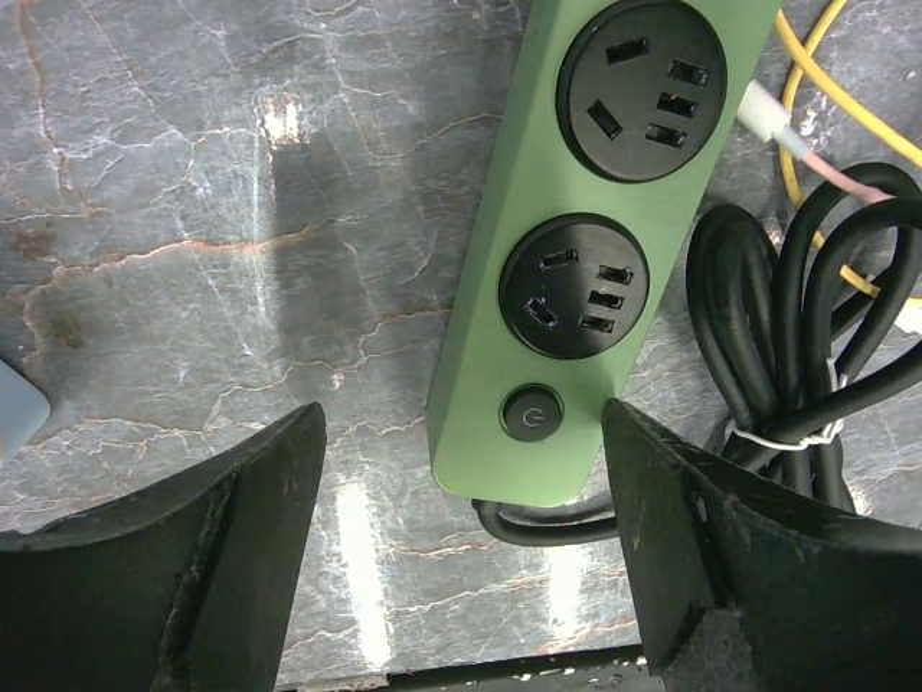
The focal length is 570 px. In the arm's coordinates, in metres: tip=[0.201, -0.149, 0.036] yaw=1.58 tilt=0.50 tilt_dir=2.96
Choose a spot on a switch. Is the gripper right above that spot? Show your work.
Switch: at (530, 414)
Where the gripper would land: (462, 418)
Offset right in the picture ≈ 0.018 m
Offset up in the picture ≈ 0.002 m
Picture right, in the arm's axes = (cos(yaw), sin(yaw)) = (cos(1.58), sin(1.58)) = (-0.009, 1.000)
Picture up, in the arm's axes = (-sin(yaw), cos(yaw)) = (-1.000, -0.009)
Move = offset right × picture right + offset up × picture up = 0.018 × (-0.009, 1.000) + 0.002 × (-1.000, -0.009) = (-0.002, 0.018) m
New position = tip + move = (0.201, -0.149) + (-0.002, 0.018) = (0.199, -0.131) m
Length of the move = √((-0.002)² + 0.018²) = 0.018 m
Lined up (within 0.02 m)? 0.018 < 0.02, so yes
